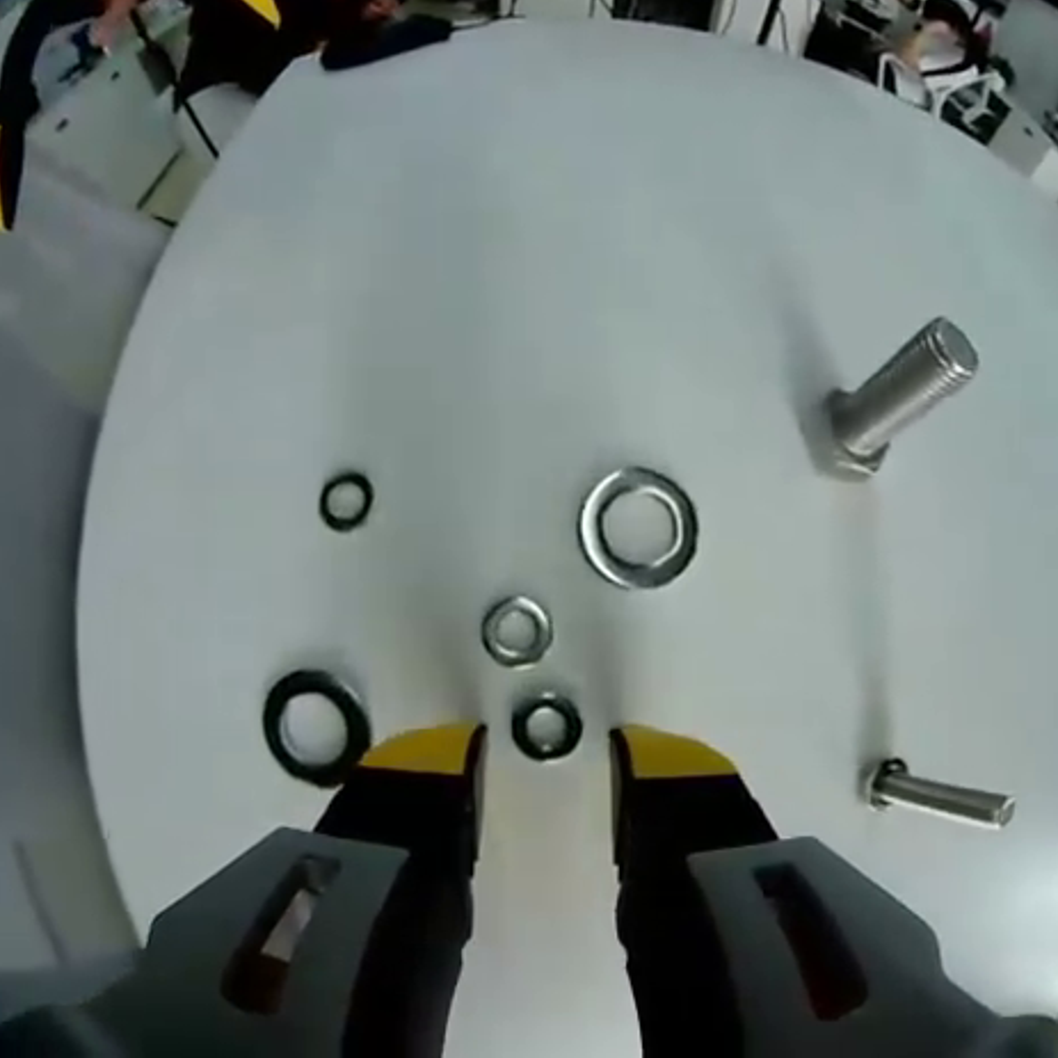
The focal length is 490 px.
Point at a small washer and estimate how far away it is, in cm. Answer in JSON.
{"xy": [517, 606], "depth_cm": 13.0}
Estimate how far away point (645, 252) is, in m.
0.166
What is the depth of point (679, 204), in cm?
17.5
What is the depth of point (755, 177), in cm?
18.6
